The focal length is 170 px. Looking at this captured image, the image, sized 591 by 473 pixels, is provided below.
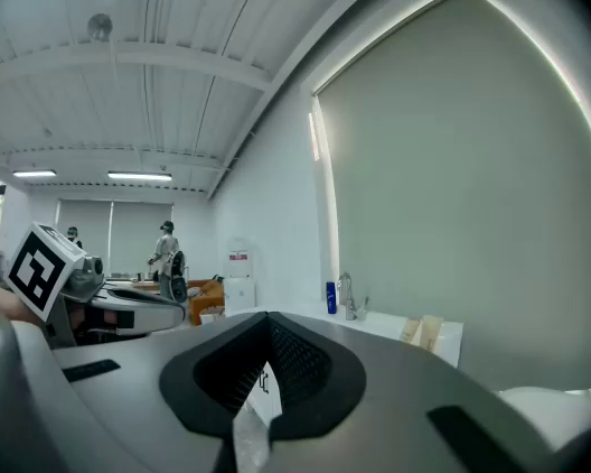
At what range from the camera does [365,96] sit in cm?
91.7

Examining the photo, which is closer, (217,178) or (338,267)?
(338,267)

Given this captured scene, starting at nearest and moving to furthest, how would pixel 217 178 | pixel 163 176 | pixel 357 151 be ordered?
pixel 357 151
pixel 163 176
pixel 217 178

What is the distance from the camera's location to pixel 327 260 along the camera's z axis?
112.0cm

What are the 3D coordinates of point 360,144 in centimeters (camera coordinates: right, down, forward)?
(43.8, -59.0, 99.2)

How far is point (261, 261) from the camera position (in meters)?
1.72

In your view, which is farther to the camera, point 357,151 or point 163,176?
point 163,176

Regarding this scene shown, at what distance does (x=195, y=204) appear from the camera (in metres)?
3.84

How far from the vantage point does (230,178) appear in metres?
2.82

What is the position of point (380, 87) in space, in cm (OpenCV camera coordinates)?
(57.7, -93.5, 82.6)

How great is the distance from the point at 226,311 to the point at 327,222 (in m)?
1.45

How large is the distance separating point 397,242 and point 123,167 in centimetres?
402.6

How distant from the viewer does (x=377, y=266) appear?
92.6 centimetres

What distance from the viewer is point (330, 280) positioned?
1.12 m

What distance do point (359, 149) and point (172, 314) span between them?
47.47 inches

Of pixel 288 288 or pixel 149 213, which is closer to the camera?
pixel 288 288

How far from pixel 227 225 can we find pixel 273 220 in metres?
1.59

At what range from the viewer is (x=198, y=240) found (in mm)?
3809

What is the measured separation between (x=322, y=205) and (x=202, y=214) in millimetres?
3808

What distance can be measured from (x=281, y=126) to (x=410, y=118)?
3.795 feet

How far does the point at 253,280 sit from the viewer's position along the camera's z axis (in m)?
1.81

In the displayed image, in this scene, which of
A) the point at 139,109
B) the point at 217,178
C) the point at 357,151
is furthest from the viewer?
the point at 217,178

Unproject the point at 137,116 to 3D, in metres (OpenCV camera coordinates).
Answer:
(-1.905, -1.489, 1.243)
